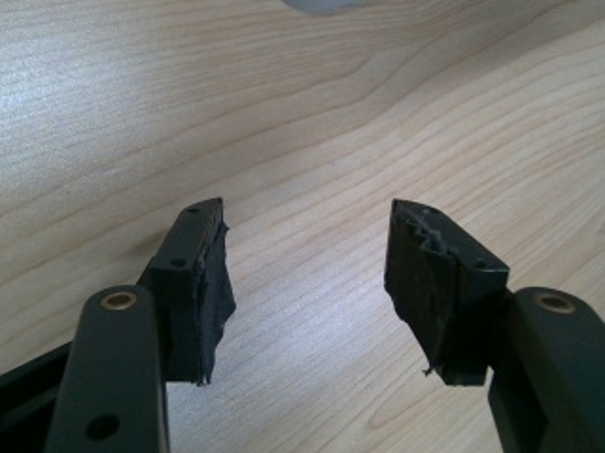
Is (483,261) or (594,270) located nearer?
(483,261)

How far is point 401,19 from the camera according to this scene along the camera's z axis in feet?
0.53

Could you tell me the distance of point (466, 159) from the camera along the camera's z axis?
18.5 centimetres

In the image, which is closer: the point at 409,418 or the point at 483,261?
the point at 483,261

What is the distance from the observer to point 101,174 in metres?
0.10

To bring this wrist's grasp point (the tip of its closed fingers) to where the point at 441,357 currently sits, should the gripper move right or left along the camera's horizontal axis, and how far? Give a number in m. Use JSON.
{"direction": "right", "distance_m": 0.027}

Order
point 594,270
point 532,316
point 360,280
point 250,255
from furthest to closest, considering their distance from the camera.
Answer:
1. point 594,270
2. point 360,280
3. point 250,255
4. point 532,316

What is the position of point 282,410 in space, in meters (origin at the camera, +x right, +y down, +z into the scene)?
(-0.007, 0.063, 0.140)

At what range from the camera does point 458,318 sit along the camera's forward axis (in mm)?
78

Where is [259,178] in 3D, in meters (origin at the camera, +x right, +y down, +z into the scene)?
(-0.014, -0.015, 0.131)

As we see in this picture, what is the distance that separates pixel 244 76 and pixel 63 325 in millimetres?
88

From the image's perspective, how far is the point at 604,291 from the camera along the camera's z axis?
25.5 centimetres

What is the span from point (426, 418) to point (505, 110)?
0.14 metres

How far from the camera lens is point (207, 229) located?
0.279ft

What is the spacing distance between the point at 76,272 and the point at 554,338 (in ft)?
0.34

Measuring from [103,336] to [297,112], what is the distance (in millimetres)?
99

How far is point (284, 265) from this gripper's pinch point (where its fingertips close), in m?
0.03

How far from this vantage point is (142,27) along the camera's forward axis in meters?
0.11

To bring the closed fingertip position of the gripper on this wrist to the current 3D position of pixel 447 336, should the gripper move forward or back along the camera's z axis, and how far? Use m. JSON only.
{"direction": "back", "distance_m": 0.032}

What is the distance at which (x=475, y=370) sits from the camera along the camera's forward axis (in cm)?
8.3

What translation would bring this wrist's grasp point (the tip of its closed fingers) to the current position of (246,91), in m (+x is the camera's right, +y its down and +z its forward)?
(-0.017, -0.044, 0.015)

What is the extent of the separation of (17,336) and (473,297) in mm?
104

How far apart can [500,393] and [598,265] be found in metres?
0.22

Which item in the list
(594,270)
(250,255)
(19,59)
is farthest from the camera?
(594,270)

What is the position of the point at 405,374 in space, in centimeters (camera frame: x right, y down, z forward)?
(4.1, 6.0, 17.1)

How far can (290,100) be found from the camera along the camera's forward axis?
136 mm
